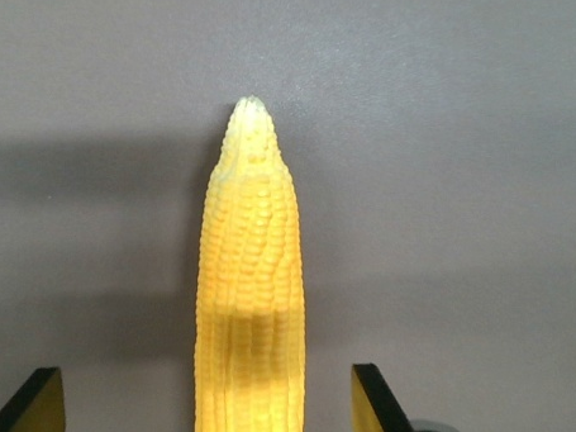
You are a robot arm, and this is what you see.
Before approaching the corn at pixel (251, 293), the arm must first move 1.5 centimeters to the right and 2.0 centimeters up.
Relative to the camera, the corn at pixel (251, 293) sits at a depth of 18.3 centimeters.
